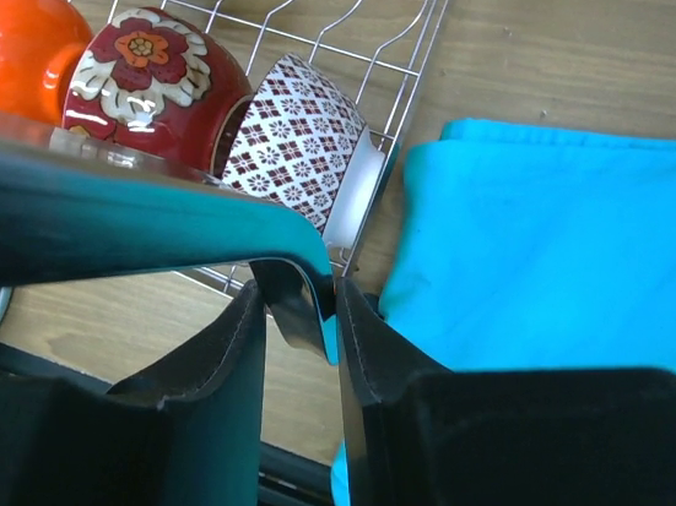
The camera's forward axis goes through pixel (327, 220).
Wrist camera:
vector from the fingertips to the cup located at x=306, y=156, camera axes (x forward, y left, z up), in cm? (6.5, 0.3, 4.8)
